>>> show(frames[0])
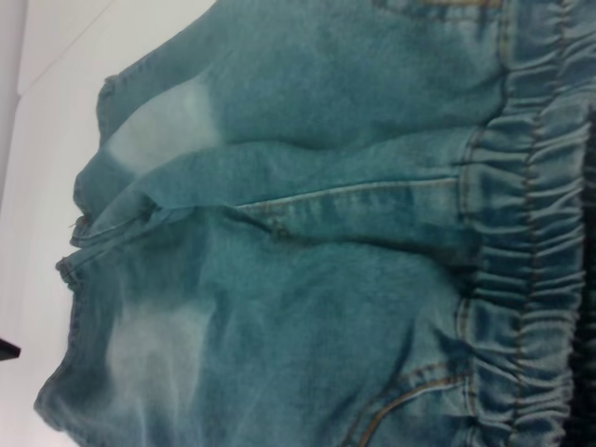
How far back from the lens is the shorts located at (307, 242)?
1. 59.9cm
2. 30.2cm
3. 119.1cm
2
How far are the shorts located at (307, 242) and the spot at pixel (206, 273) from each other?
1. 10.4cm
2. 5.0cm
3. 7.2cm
1
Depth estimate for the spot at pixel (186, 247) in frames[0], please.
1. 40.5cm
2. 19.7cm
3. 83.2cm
1
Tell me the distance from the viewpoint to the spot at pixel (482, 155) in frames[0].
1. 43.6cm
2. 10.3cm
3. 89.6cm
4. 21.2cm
4
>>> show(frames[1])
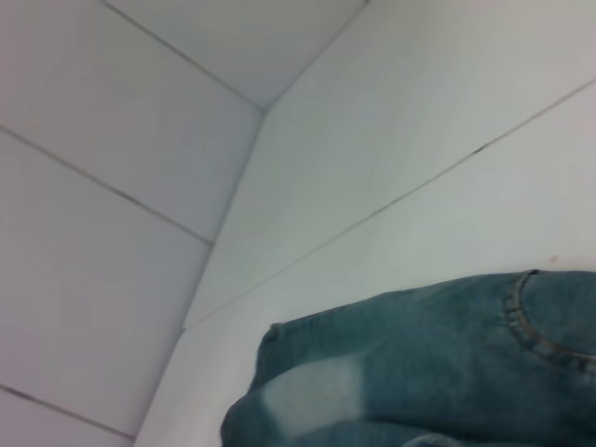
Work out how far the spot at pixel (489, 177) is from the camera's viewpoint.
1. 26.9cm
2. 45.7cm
2
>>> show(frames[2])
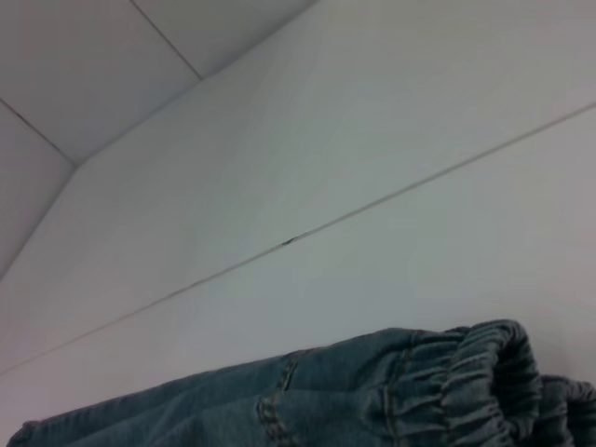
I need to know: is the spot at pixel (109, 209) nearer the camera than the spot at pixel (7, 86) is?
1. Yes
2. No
1
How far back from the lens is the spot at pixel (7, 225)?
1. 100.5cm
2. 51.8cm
1
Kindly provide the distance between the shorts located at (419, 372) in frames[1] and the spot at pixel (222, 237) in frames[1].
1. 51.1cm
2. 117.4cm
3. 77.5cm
3
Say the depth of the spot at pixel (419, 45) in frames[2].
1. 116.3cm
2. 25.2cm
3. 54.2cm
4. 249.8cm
3
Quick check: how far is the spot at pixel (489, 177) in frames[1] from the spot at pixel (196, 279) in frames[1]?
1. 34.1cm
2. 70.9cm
2
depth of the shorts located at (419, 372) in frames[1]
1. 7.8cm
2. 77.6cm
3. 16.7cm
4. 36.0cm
4
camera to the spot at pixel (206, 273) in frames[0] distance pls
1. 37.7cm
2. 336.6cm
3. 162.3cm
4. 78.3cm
1
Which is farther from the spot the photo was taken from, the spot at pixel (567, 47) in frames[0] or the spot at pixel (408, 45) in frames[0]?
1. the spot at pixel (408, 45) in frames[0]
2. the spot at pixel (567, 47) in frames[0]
1
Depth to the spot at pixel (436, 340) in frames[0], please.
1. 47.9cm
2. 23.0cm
2
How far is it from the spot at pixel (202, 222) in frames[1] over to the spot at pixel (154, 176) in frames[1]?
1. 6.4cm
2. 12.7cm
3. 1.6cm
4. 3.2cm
2
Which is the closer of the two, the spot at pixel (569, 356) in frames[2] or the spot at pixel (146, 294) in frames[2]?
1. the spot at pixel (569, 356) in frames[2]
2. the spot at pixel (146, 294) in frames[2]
1
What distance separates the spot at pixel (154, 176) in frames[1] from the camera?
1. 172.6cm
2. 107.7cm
2
